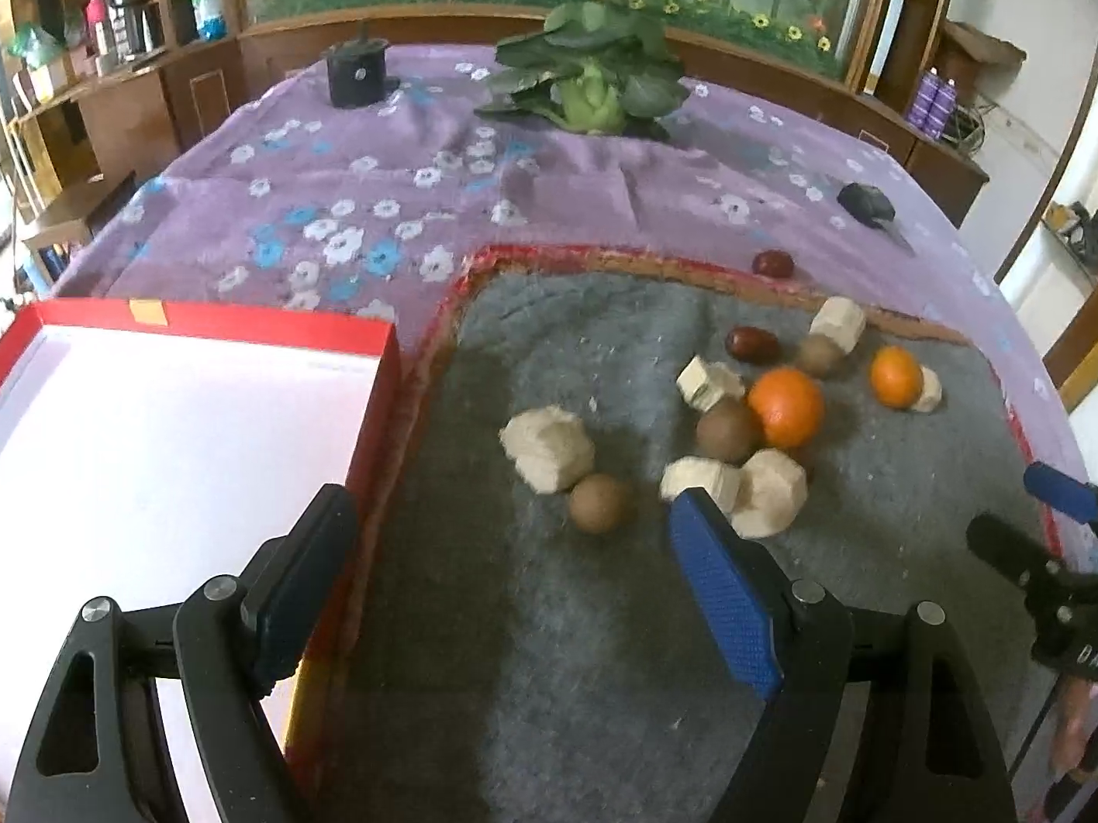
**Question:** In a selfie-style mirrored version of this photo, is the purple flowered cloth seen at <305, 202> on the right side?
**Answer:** yes

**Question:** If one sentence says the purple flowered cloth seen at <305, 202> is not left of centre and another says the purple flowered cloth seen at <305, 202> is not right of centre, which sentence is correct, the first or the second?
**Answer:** the second

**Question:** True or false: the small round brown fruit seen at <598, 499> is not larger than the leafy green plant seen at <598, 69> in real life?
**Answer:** true

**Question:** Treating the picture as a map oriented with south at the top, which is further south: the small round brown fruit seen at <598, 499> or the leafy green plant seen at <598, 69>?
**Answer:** the leafy green plant

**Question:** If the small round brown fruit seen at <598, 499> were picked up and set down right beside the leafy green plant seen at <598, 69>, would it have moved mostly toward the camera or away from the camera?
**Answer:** away from the camera

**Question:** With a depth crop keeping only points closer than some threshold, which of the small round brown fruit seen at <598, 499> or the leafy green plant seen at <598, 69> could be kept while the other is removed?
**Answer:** the small round brown fruit

